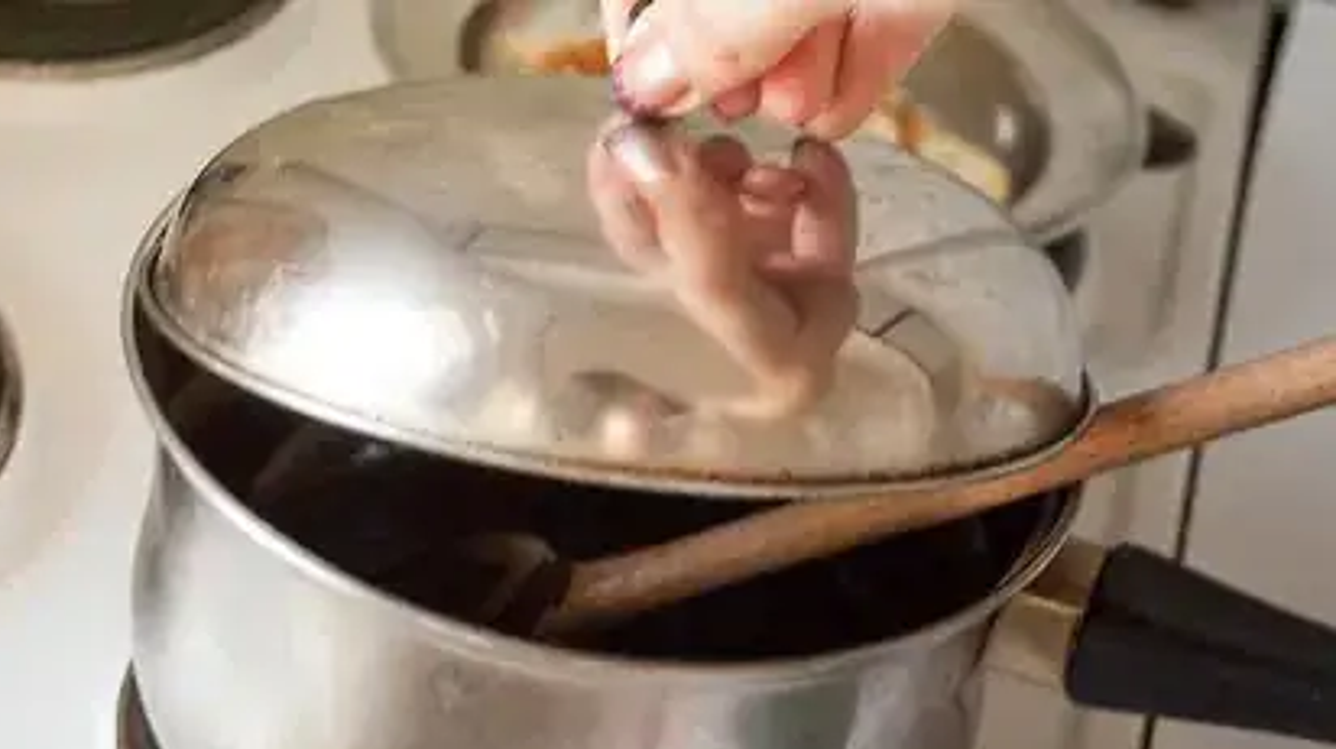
Q: Give the true size of the pot lid at pixel (591, 338) along its longest axis. (Unit: centimeters)
A: About 18.5 centimetres.
Q: how long is the metal pot rim at pixel (549, 653) actually, not in the image
(Unit: centimeters)
A: It measures roughly 17.0 centimetres.
